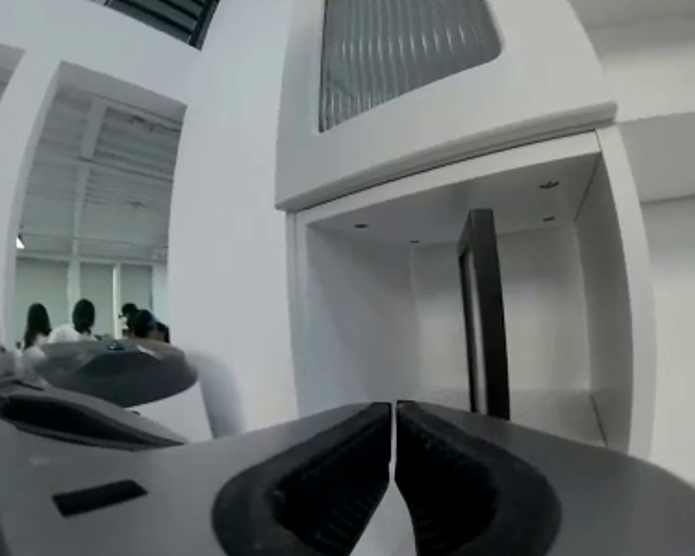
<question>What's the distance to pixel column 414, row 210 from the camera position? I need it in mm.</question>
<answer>Looking through the camera, pixel column 414, row 210 is about 247 millimeters away.</answer>
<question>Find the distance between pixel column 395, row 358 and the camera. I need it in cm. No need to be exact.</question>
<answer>The distance from the camera to pixel column 395, row 358 is 39 centimeters.</answer>
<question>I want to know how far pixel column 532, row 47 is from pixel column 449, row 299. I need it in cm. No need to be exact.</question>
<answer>The distance from pixel column 532, row 47 to pixel column 449, row 299 is 35 centimeters.</answer>
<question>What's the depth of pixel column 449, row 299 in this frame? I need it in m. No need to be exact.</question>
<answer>Pixel column 449, row 299 has a depth from the camera of 0.42 meters.</answer>
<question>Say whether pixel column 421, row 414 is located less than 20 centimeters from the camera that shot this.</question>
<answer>Yes</answer>
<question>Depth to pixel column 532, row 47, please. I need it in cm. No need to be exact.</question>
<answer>Relative to the camera, pixel column 532, row 47 sits at a depth of 12 centimeters.</answer>
